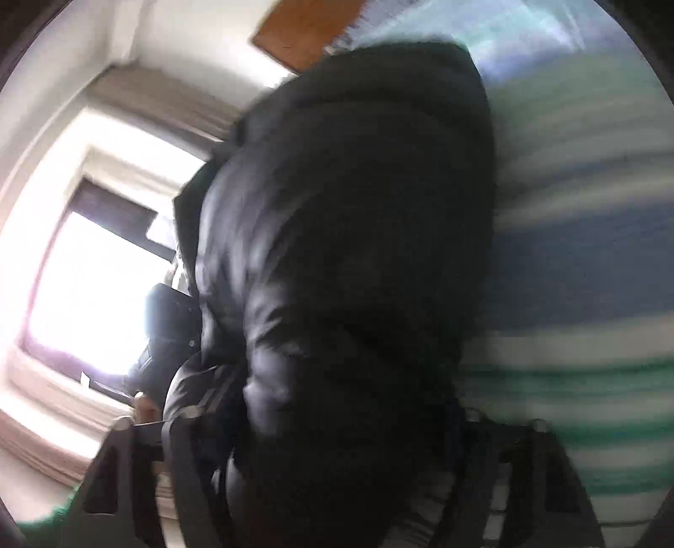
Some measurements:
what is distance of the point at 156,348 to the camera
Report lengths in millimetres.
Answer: 237
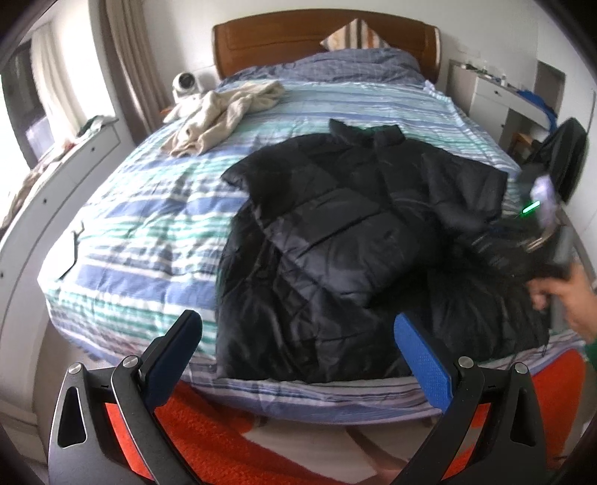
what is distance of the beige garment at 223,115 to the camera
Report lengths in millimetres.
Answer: 694
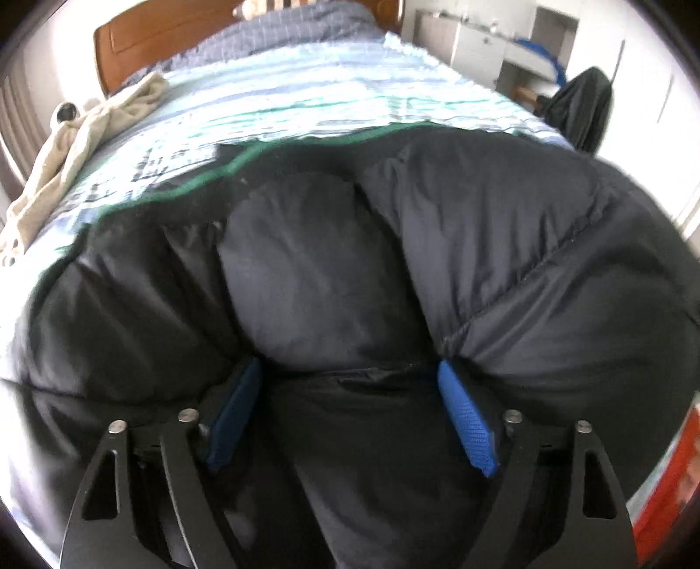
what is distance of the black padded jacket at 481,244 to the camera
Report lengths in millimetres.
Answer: 97
